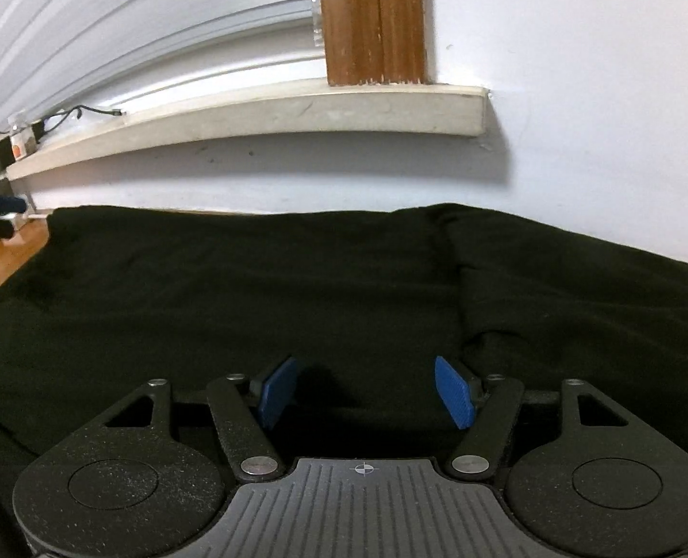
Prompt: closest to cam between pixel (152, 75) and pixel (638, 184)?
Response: pixel (638, 184)

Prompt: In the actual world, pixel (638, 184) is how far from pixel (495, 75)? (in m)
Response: 0.133

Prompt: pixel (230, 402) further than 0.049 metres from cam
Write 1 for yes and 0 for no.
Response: 1

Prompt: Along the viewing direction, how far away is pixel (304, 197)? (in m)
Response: 0.298

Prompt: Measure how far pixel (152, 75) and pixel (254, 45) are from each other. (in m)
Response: 0.127

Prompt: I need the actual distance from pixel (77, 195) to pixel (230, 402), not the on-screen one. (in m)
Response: 0.536

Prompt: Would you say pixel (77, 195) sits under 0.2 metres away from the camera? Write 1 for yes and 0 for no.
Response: 0

